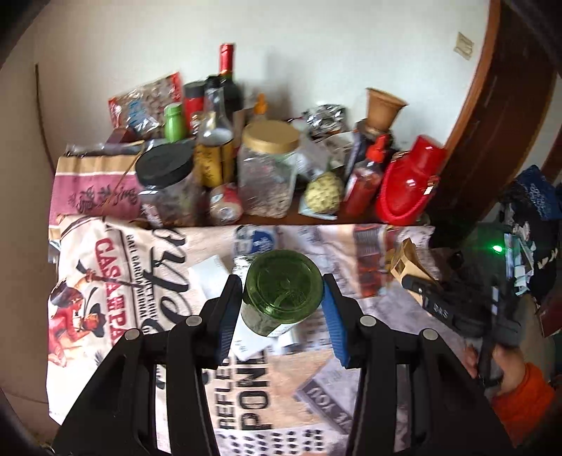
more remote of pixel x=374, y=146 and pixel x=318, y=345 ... pixel x=374, y=146
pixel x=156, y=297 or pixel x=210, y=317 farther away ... pixel x=156, y=297
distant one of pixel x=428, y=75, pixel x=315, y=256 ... pixel x=428, y=75
